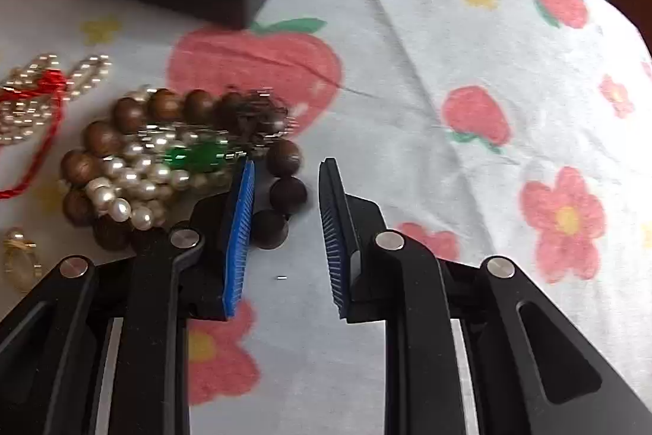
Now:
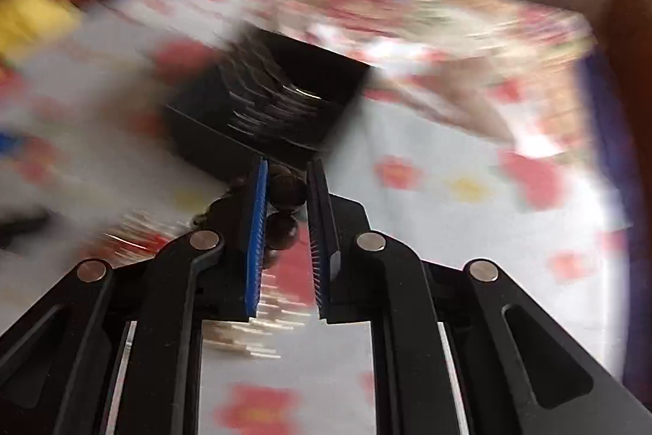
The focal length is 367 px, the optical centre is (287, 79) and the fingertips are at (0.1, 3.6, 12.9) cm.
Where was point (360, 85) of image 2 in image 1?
out of view
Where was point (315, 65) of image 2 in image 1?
out of view
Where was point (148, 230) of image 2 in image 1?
[49, 74]
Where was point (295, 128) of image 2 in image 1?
out of view
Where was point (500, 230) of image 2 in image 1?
[527, 42]
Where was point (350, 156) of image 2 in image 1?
out of view
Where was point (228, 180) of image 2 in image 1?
[155, 4]
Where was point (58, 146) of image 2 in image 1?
out of view
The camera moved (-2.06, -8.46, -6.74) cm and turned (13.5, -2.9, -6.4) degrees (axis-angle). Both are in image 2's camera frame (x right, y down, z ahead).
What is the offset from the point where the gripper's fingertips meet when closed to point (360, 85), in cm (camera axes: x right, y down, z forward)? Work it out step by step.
In image 1: out of view, so can't triangulate
Depth ≈ 30.1 cm
Right of the camera = (x - centre x) · depth / focal length = (360 - 287) · 30.1 / 367 = 6.0 cm
Down from the camera = (y - centre y) · depth / focal length = (85 - 79) · 30.1 / 367 = 0.5 cm
Offset = (right, down, depth) - fingertips = (6.0, 0.5, 30.1) - (0.1, 3.6, 12.9) = (5.9, -3.1, 17.2) cm
Between the fingers? no
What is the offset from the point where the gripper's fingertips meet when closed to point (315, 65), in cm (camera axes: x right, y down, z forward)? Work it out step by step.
In image 1: out of view, so can't triangulate
Depth ≈ 31.8 cm
Right of the camera = (x - centre x) · depth / focal length = (315 - 287) · 31.8 / 367 = 2.4 cm
Down from the camera = (y - centre y) · depth / focal length = (65 - 79) · 31.8 / 367 = -1.2 cm
Offset = (right, down, depth) - fingertips = (2.4, -1.2, 31.8) - (0.1, 3.6, 12.9) = (2.3, -4.8, 18.9) cm
Between the fingers? no
